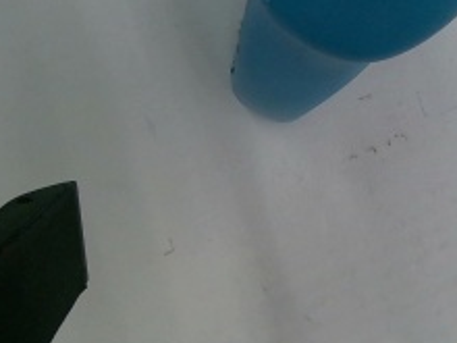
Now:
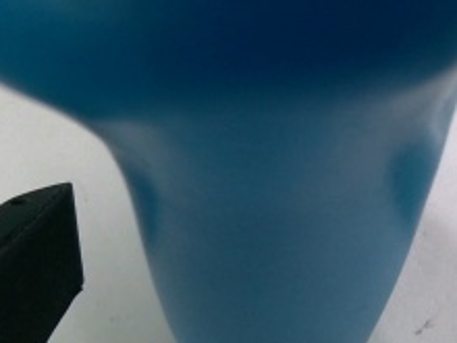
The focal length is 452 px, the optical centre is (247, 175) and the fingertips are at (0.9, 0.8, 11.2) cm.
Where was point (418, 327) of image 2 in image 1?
[362, 95]
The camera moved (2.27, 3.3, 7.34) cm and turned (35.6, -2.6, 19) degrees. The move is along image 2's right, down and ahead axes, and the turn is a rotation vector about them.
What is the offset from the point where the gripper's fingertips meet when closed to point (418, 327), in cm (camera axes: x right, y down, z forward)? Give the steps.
Match in image 1: (362, 95)
Lens distortion: small, but the point shifts too little to triangulate reliably
Estimated depth ≈ 14.7 cm
Right of the camera = (x - centre x) * depth / focal length = (418 - 247) * 14.7 / 452 = 5.6 cm
Down from the camera = (y - centre y) * depth / focal length = (327 - 175) * 14.7 / 452 = 4.9 cm
From the fingertips = (right, down, depth) - fingertips = (5.6, 4.9, 14.7) - (0.9, 0.8, 11.2) = (4.7, 4.1, 3.5) cm
Would the fingertips close on that exact spot? no
